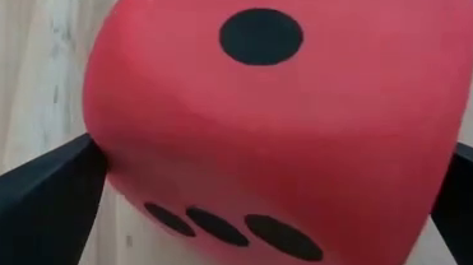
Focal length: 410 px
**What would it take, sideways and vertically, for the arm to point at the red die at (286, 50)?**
About 0.0 inches to the right and 1.4 inches up.

